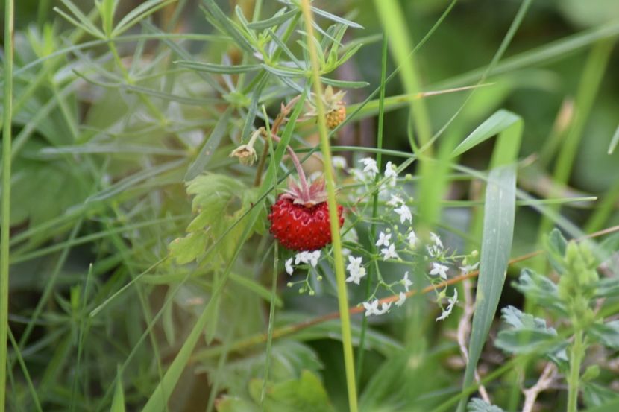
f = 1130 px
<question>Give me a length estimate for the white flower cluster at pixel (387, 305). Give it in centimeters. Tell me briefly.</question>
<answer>Looks like 1.1 cm.</answer>
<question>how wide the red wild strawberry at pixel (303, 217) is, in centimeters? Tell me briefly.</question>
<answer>Maybe 1.4 cm.</answer>
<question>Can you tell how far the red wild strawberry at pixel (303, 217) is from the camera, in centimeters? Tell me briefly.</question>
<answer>Roughly 22.0 cm from the viewpoint.</answer>
